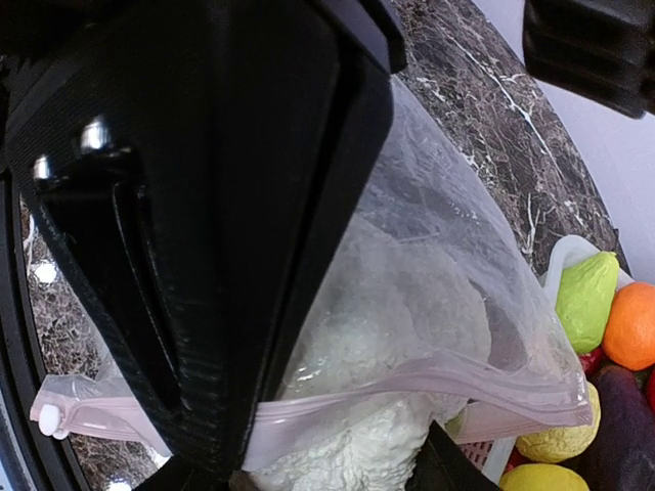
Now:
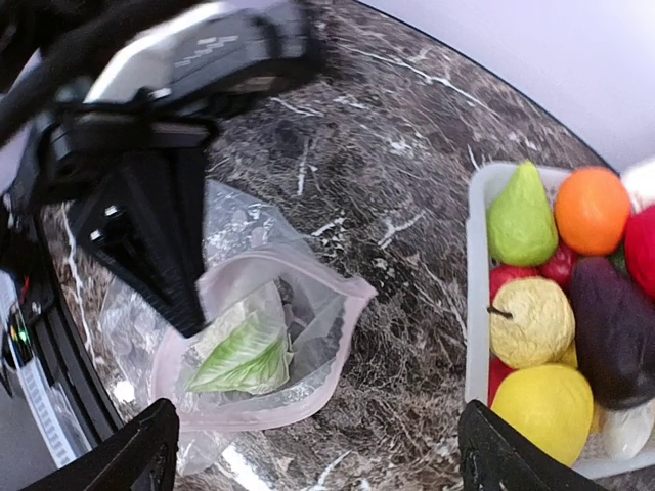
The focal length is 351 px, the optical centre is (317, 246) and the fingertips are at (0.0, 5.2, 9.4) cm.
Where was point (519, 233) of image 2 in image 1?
[578, 322]
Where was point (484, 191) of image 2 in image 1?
[563, 262]
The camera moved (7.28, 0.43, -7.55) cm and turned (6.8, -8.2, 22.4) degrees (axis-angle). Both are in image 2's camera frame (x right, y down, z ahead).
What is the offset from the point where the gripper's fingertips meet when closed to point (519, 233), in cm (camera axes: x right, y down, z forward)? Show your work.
Match in image 1: (578, 322)
Lens distortion: too large to triangulate
Depth ≈ 25.0 cm
Right of the camera ≈ 16.2 cm
Down from the camera ≈ -1.0 cm
Offset = (right, down, depth) − fingertips = (16.2, -1.0, 25.0) − (0.0, 5.2, 9.4) = (16.2, -6.2, 15.6) cm
Between the fingers? no
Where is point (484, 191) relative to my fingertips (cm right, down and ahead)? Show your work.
Match in image 1: (563, 262)
Lens distortion: too large to triangulate
Depth ≈ 27.1 cm
Right of the camera ≈ 14.1 cm
Down from the camera ≈ -4.6 cm
Offset = (right, down, depth) − fingertips = (14.1, -4.6, 27.1) − (0.0, 5.2, 9.4) = (14.1, -9.8, 17.7) cm
Between the fingers? no
